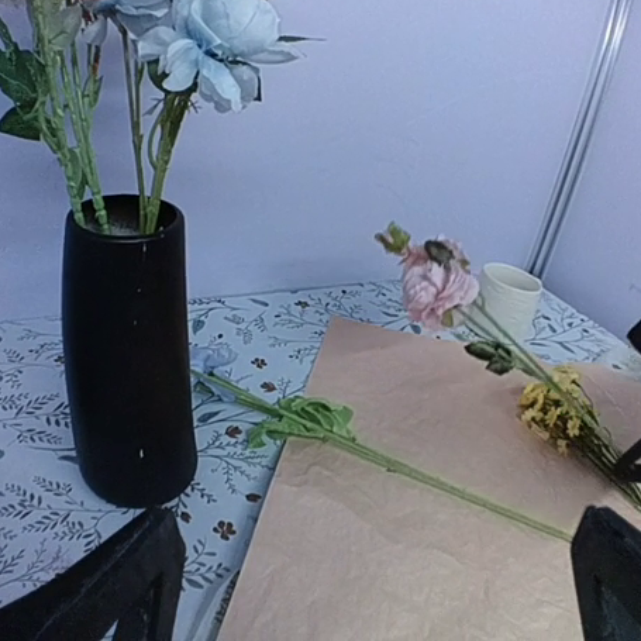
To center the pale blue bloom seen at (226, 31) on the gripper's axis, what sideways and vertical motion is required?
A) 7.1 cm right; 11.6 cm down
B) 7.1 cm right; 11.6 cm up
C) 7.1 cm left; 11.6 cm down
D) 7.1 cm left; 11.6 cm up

D)

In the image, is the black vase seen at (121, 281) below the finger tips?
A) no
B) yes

A)

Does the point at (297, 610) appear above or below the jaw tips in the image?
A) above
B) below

B)

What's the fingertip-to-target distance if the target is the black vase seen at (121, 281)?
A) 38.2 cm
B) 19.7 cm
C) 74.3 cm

B)

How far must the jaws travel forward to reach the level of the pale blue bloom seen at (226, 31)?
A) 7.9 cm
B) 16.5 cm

B)

